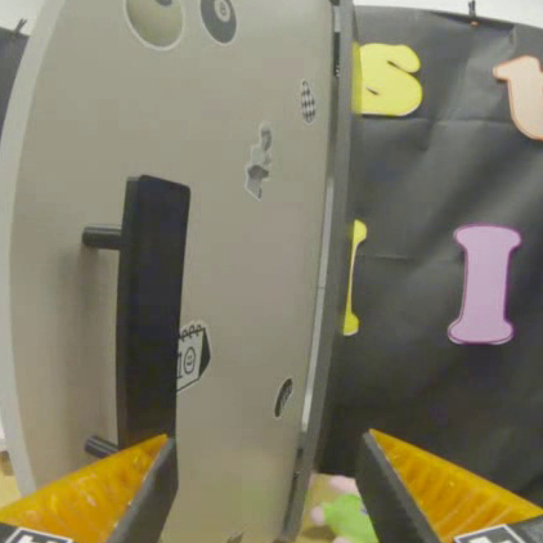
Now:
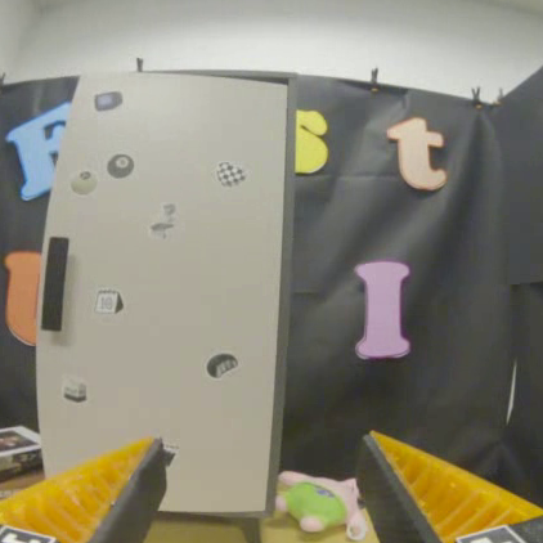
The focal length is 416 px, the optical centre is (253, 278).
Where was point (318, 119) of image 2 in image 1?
[408, 54]
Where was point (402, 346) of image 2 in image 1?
[503, 331]
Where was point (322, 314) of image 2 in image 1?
[412, 285]
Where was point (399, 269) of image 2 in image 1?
[508, 237]
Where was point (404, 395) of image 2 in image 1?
[501, 388]
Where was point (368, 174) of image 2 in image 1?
[474, 119]
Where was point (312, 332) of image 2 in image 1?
[397, 306]
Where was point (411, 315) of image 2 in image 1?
[518, 294]
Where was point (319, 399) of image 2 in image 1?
[401, 386]
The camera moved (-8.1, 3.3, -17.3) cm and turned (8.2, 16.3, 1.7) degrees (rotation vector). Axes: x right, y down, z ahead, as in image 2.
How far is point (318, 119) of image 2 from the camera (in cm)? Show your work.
Match in image 1: (408, 54)
Lens distortion: too large to triangulate
Estimated depth ≈ 121.0 cm
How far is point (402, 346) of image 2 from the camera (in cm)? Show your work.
Match in image 1: (503, 331)
Lens distortion: too large to triangulate
Estimated depth ≈ 111.0 cm
